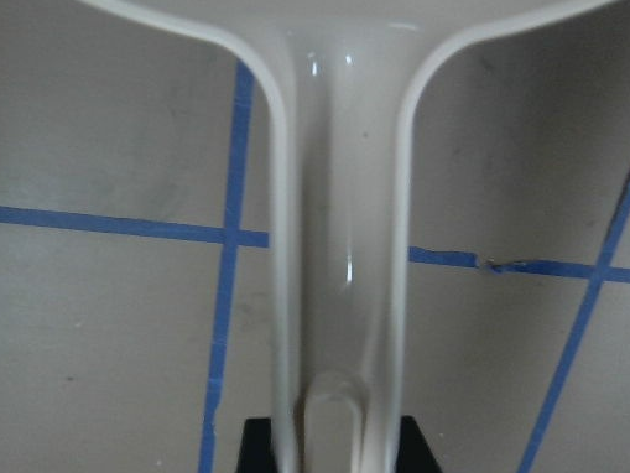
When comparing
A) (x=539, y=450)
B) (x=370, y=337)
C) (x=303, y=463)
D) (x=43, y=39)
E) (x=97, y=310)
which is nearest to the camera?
(x=303, y=463)

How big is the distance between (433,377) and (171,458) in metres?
0.190

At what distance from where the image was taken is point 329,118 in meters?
0.136

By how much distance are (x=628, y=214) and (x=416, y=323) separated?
0.145m

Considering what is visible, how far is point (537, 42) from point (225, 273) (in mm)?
216

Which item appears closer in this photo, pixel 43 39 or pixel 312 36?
pixel 312 36

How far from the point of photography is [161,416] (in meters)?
0.379

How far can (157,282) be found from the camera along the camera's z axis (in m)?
0.342

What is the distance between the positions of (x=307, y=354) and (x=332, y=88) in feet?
0.204

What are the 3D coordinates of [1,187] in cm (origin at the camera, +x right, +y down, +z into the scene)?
(-17.3, -2.7, 30.9)

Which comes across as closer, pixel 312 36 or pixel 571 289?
pixel 312 36

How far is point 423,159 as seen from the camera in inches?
13.10

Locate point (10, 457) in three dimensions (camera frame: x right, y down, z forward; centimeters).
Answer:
(-20.7, 15.0, 37.7)

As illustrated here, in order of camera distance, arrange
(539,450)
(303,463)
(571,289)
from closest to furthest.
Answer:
(303,463), (571,289), (539,450)

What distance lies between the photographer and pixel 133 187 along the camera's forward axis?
12.53 inches

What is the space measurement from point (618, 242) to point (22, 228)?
0.359m

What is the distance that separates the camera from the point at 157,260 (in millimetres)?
336

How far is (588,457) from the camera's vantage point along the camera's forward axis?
43.8 centimetres

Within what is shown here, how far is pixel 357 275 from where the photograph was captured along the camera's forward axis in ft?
0.447

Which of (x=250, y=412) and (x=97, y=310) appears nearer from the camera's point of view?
(x=97, y=310)

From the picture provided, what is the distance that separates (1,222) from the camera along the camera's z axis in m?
0.316

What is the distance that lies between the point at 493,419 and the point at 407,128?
0.269 metres

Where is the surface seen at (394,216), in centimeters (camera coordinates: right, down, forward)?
(2.6, -0.7, 18.8)
